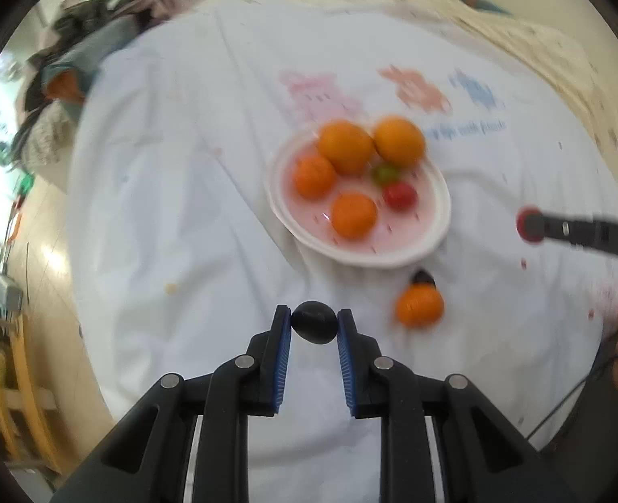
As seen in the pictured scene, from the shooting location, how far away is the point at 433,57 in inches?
14.50

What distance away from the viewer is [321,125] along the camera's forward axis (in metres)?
0.27

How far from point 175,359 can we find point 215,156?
0.22 meters

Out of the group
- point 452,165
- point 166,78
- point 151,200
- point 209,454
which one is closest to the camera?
point 209,454

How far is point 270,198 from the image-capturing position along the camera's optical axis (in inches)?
8.87

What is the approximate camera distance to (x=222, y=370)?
0.223 feet

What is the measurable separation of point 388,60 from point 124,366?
0.60 meters

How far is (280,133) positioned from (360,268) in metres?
0.19

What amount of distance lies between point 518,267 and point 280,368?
0.28 meters

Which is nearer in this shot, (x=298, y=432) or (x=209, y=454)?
(x=209, y=454)

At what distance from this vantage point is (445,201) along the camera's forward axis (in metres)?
0.23

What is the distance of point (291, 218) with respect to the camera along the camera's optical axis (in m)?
0.22

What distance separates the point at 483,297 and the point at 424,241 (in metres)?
0.09

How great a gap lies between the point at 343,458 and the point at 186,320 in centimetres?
17.8

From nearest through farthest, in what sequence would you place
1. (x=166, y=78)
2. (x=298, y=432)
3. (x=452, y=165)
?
1. (x=298, y=432)
2. (x=452, y=165)
3. (x=166, y=78)

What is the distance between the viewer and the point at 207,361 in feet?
0.59

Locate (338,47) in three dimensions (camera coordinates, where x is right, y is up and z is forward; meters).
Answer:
(0.057, 0.398, 0.362)

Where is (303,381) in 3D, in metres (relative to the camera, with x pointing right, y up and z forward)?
(-0.005, -0.106, 0.182)

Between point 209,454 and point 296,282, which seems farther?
point 296,282

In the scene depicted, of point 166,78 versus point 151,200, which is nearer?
point 151,200

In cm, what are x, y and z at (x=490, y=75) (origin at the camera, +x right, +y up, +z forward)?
(43.8, 43.0, 36.3)

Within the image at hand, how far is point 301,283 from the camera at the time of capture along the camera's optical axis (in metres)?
0.21

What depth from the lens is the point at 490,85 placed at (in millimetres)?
343
